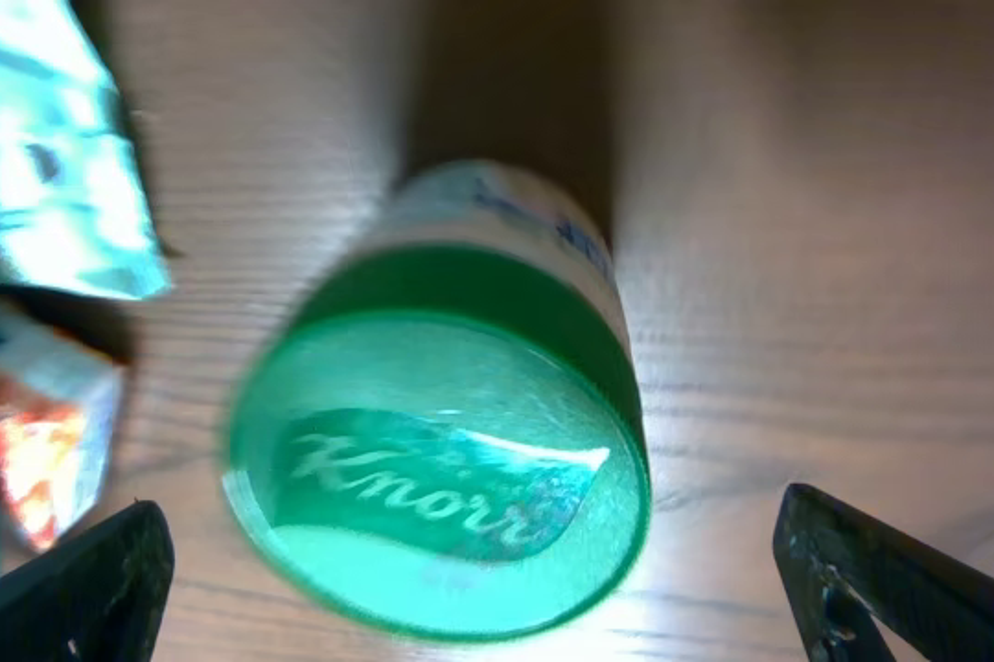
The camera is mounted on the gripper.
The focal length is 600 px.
If a gradient fades the image to black at its top edge, which of the green-lidded jar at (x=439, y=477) or the pale green plastic packet at (x=63, y=217) would be dimmed more?
Answer:
the pale green plastic packet
If the wrist camera were rolled a full turn about its viewing axis before the shot, which side of the green-lidded jar would the pale green plastic packet at (x=63, y=217) appear on, left or right?
Answer:
left
If the pale green plastic packet at (x=63, y=217) is tapped gently on its left side as the camera sees it, so it shifts a bit, are the green-lidded jar and the pale green plastic packet at (x=63, y=217) further apart or closer together afterwards?
Answer:
closer together
If objects were handed over in order from the top of the image to the bottom, which of the pale green plastic packet at (x=63, y=217) or the green-lidded jar would be handed over first?
Answer:
the pale green plastic packet
